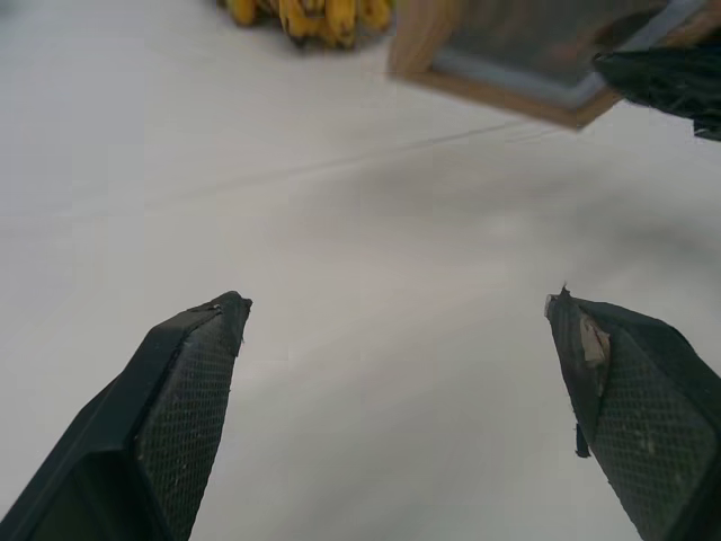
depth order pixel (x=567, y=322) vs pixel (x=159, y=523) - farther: pixel (x=567, y=322)
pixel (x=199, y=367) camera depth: 3.0in
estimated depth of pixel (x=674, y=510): 2.4in
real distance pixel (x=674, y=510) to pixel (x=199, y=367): 3.0in
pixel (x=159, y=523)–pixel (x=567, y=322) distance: 3.3in
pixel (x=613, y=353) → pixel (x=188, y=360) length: 2.8in
